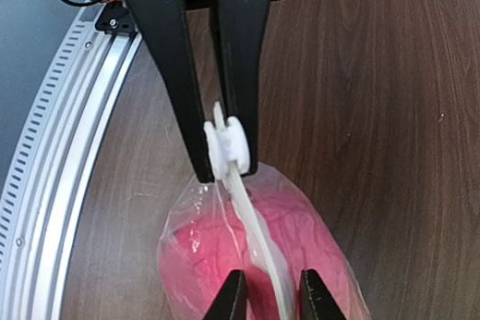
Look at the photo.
To reach the bag located at (205, 243), the hand has to go left.
